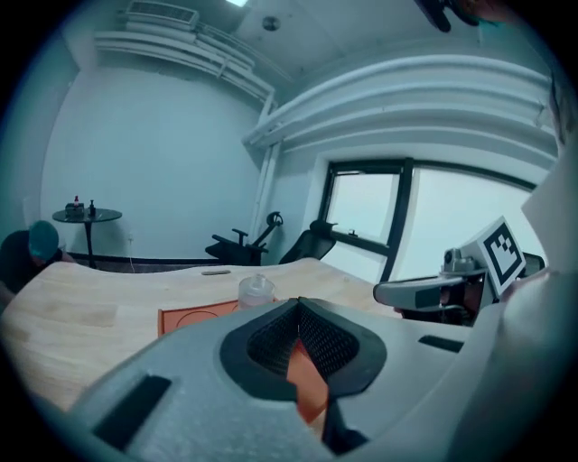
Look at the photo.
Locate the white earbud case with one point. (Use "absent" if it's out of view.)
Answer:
absent
If I'm looking through this camera, how far away is the jar? Measure in inches. A rough figure will do. Just the number. (Use "absent" if it's out of view.)
Answer:
8
Camera-to-pixel x=306, y=267 range? Measure in inches. A rough figure will do. Just the number.
Answer:
31
What's the distance between the box located at x=190, y=317 and pixel x=273, y=285? Measure in inches. A rough figure will do. Just the number. (Use "absent" if it's out of view.)
Answer:
7
